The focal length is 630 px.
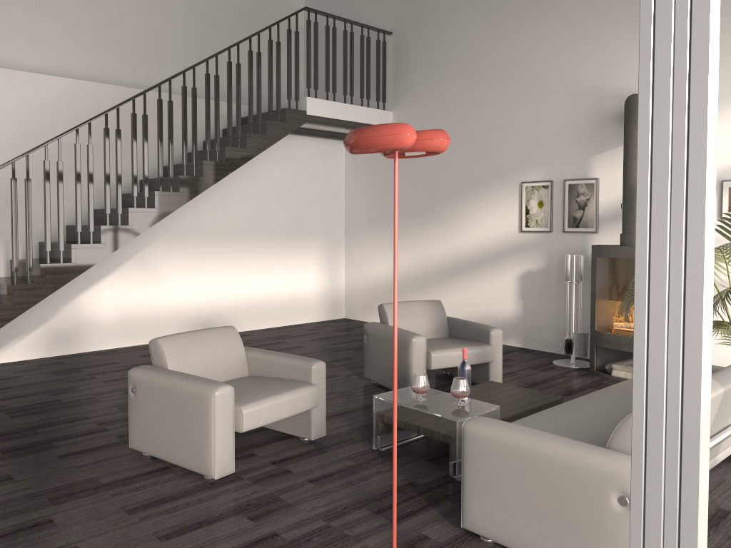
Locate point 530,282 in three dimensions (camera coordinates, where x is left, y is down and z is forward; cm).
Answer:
(-190, 38, 726)

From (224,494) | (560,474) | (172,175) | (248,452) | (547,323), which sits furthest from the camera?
(547,323)

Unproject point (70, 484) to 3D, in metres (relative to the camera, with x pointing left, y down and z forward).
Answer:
(1.62, 1.29, 3.47)

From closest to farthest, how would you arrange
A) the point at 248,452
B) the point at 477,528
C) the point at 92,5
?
the point at 477,528, the point at 248,452, the point at 92,5

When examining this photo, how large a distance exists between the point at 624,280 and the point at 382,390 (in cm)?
241

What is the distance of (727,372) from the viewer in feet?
10.1

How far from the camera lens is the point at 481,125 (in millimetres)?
7710

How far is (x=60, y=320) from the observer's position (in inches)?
270

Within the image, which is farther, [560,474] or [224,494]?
[224,494]

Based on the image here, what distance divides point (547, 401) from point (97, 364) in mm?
4501

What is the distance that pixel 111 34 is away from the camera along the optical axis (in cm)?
812

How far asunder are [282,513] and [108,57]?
6.87 metres

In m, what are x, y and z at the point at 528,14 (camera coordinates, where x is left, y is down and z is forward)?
(-1.86, -2.67, 7.20)

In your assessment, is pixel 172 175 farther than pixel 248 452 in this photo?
Yes

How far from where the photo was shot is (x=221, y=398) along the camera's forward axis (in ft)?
11.4

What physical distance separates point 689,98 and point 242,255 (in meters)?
7.40

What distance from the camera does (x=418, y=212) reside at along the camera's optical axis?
27.9ft

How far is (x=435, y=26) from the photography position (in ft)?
26.9

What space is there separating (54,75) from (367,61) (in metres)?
3.91

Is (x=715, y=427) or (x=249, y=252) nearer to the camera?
(x=715, y=427)

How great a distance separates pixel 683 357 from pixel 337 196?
8216 mm

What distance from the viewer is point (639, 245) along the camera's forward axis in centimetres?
146

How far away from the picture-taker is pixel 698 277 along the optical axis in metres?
1.37
